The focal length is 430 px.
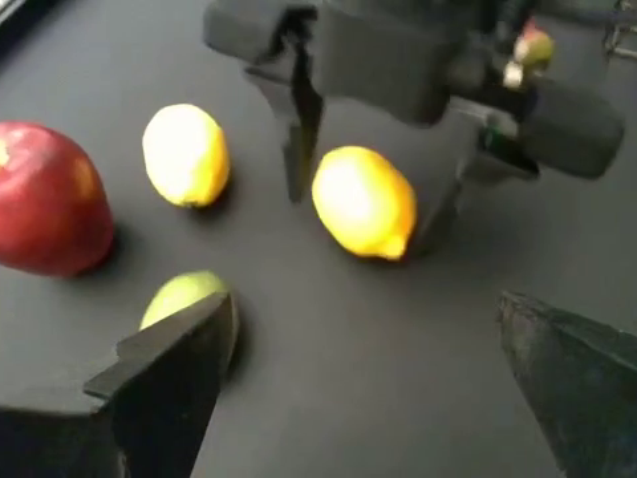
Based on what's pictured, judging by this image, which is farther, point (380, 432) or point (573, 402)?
point (380, 432)

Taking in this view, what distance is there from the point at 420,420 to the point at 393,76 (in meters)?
0.162

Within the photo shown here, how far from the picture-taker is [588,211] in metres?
0.247

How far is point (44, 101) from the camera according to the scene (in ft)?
1.128

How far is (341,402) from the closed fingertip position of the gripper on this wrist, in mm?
127

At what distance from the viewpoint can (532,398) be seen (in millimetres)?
92

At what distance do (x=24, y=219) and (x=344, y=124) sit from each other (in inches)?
7.70

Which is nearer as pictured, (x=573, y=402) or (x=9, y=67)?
(x=573, y=402)

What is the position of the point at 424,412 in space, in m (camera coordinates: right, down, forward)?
(0.053, 0.087, 0.212)

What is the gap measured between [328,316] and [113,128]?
219 millimetres

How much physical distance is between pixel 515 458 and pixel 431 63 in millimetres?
181

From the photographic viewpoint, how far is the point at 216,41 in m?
0.198

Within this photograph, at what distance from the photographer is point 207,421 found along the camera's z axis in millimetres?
91

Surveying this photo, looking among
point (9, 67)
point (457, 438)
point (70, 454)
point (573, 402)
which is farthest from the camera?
point (9, 67)

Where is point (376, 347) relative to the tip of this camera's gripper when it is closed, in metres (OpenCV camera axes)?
(0.019, 0.038, 0.120)

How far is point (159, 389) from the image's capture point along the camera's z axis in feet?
0.232

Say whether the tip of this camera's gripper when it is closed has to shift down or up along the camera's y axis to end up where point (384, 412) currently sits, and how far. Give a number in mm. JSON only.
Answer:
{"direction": "down", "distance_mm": 67}

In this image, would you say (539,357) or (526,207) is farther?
(526,207)

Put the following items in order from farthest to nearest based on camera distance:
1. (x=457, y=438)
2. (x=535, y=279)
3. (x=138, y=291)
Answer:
(x=138, y=291) > (x=535, y=279) > (x=457, y=438)

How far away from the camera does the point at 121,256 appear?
0.894ft

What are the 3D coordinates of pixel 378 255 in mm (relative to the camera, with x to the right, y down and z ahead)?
(32, 9, 227)

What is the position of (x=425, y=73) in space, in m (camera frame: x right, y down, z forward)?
(0.033, -0.050, 0.130)

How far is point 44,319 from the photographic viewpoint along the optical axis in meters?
0.260

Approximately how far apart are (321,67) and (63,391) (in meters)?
0.121

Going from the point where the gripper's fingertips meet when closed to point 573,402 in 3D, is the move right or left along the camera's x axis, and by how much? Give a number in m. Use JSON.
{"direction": "right", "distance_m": 0.035}

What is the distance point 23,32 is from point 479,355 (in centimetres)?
45.3

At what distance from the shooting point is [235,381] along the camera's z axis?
0.230 meters
